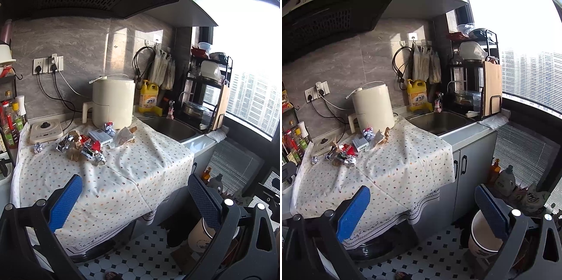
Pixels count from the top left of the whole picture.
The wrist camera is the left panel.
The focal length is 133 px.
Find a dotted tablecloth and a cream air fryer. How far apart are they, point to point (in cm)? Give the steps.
Dotted tablecloth: pixel (113, 172), depth ≈ 41.5 cm
Cream air fryer: pixel (113, 103), depth ≈ 60.1 cm
Difference across the image ≈ 27.4 cm
Depth difference = 60.1 - 41.5 = 18.6 cm
Straight-line distance = sqrt(difference across the image^2 + depth difference^2) = sqrt(27.4^2 + 18.6^2) = 33.1 cm
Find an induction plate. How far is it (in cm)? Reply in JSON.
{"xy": [45, 130], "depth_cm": 54.7}
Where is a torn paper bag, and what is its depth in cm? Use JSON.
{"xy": [123, 137], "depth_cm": 56.8}
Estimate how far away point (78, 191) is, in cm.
10.3
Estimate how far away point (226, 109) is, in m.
0.77
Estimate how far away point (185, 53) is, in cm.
83.9
